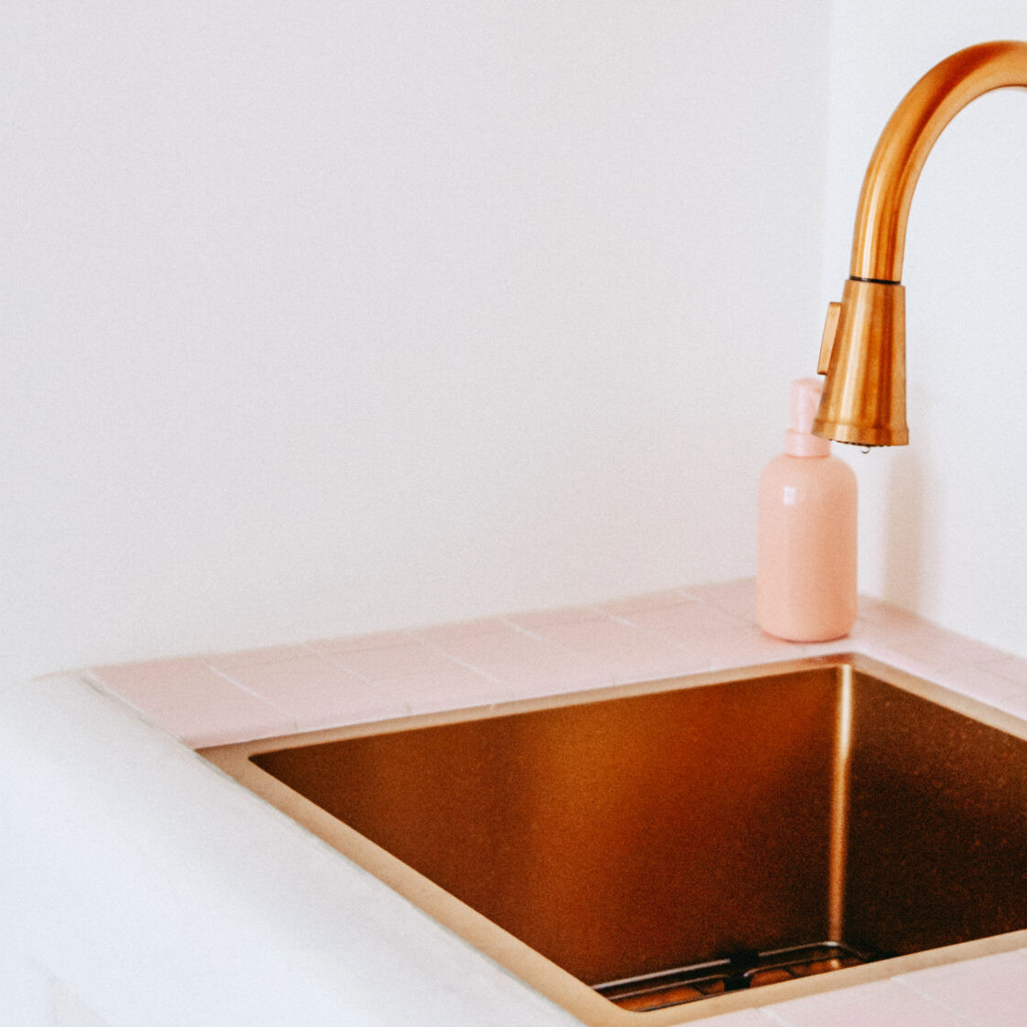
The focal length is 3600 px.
What's the camera depth reading for point (x=430, y=471)?
a) 0.88 metres
b) 1.39 metres
c) 0.56 metres
d) 2.19 metres
d
Give the depth of the pink soap dispenser relative to the camera.
a) 2.17 metres
b) 4.46 metres
a
what is distance of point (x=713, y=843) to the camera
a) 1.02 metres
b) 2.12 metres
c) 0.24 metres
d) 0.49 metres
b
Let me check the distance from the stainless steel sink basin at (x=760, y=833) to point (x=430, y=471).
a) 0.44 metres
b) 0.20 metres
c) 0.30 metres
c
the depth at the stainless steel sink basin?
a) 1.39 metres
b) 2.14 metres
c) 3.30 metres
d) 0.90 metres
b
Tell me the distance between point (x=782, y=250) and the pink soap dispenser at (x=807, y=532).
a) 0.15 metres
b) 0.25 metres
b
Tell me the distance between point (x=713, y=843) and point (x=176, y=131).
a) 1.05 metres
b) 0.37 metres
c) 0.74 metres
d) 0.52 metres
d
Camera distance of point (x=176, y=131)?
a) 1.38 metres
b) 2.08 metres
b
